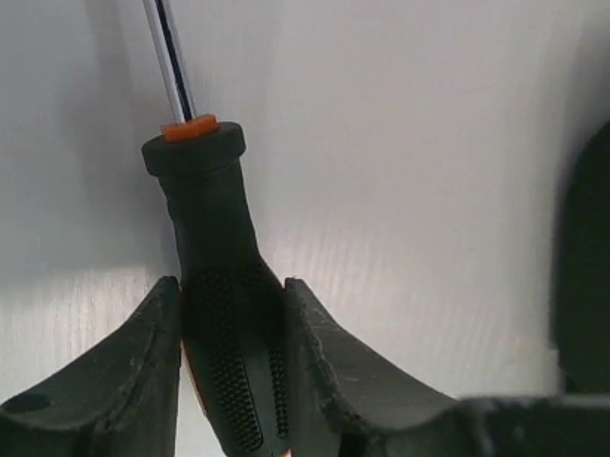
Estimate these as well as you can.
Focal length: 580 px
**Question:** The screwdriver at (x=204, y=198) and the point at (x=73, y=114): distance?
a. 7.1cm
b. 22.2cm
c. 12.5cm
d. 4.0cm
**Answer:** d

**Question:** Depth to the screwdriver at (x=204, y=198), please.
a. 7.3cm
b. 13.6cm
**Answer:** b

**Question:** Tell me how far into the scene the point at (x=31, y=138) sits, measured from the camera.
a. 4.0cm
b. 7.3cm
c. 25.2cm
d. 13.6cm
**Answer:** d

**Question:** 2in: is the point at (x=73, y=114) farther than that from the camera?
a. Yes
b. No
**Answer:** a

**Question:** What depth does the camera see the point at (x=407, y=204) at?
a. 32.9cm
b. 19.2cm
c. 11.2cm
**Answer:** b

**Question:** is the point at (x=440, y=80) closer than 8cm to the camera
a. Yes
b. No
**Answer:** b

